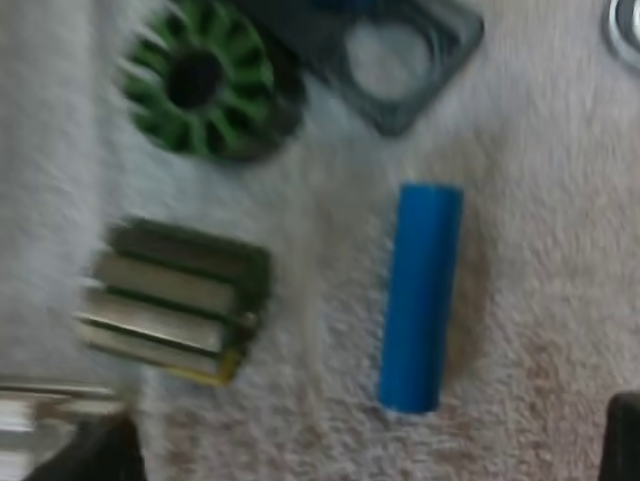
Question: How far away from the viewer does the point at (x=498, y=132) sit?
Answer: Around 18.7 cm.

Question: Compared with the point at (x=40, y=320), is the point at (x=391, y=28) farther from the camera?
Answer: No.

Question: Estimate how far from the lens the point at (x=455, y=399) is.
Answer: Around 19.3 cm.

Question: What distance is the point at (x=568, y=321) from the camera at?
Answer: Around 18.6 cm.

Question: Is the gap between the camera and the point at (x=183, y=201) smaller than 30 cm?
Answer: Yes.

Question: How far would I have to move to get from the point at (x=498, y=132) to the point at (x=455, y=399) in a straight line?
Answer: Around 7.4 cm.

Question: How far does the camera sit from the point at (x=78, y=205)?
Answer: Around 22.3 cm.

